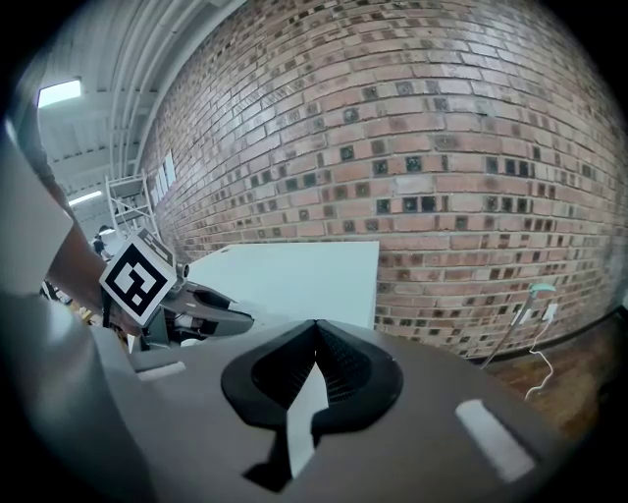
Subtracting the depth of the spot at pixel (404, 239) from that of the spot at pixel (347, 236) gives 7.9 cm.
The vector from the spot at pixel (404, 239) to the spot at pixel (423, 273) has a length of 14.7 cm.
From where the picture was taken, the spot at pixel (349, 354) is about 6.4 cm away.
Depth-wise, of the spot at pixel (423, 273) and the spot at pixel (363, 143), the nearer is the spot at pixel (363, 143).
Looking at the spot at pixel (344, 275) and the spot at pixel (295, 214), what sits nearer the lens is the spot at pixel (344, 275).
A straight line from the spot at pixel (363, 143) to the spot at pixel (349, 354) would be 50.3 cm long.
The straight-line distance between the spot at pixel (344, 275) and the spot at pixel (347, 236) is 23.3 cm.
